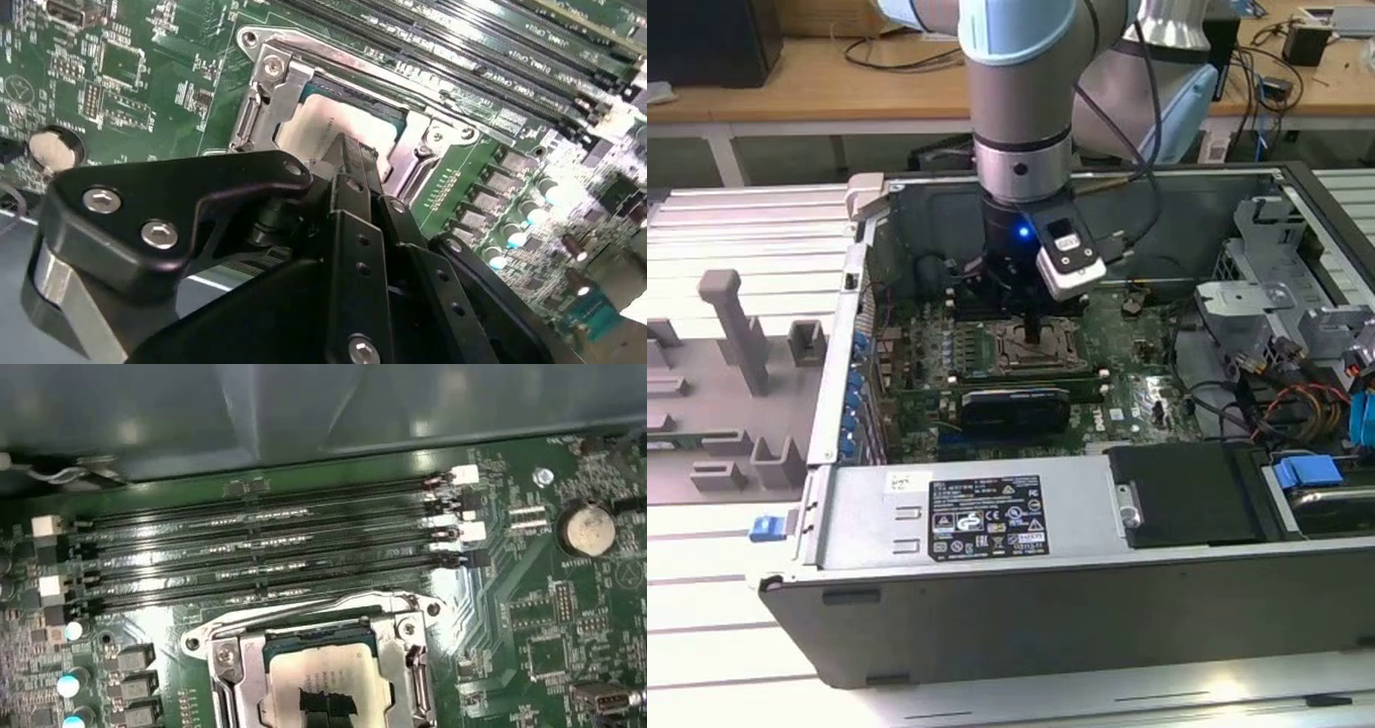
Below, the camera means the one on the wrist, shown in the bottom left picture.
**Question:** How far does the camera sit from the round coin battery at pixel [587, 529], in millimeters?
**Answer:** around 178 mm

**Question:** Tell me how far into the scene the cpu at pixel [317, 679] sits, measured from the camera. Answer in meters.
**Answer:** around 0.168 m

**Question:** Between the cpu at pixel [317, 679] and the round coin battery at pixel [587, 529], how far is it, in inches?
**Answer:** around 4.8 in

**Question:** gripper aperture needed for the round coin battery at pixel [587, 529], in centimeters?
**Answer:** around 2.3 cm

